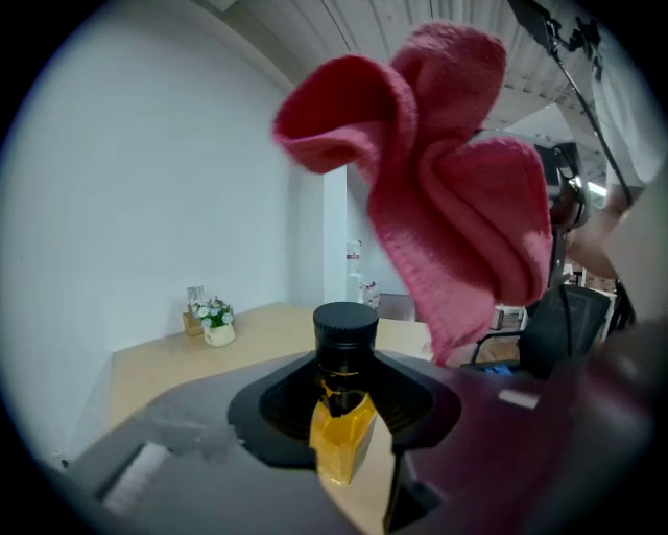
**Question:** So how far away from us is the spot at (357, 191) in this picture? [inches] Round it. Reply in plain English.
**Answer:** The spot at (357, 191) sits 100 inches from the camera.

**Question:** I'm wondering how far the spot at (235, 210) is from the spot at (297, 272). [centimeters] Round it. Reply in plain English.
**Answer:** Between the spot at (297, 272) and the spot at (235, 210), the distance is 66 centimeters.

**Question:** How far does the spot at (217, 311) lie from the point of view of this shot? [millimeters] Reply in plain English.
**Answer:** The range from the camera to the spot at (217, 311) is 487 millimeters.

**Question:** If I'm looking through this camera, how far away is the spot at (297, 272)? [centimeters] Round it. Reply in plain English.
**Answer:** From the lens, the spot at (297, 272) is about 128 centimeters away.

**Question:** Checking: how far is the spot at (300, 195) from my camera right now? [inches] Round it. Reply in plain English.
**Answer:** The distance from the camera to the spot at (300, 195) is 49 inches.

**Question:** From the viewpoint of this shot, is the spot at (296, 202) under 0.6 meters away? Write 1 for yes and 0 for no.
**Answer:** 0

